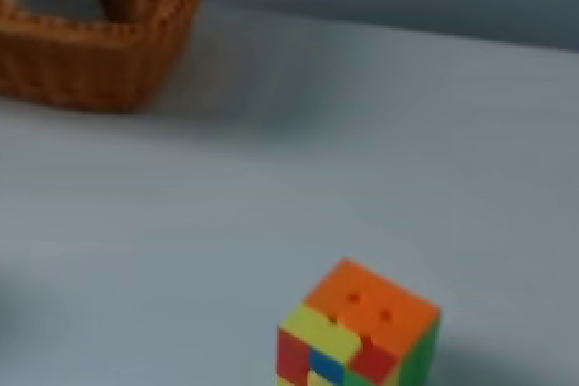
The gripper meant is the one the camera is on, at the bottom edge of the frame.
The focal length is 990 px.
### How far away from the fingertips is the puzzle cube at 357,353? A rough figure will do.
Roughly 32 centimeters.

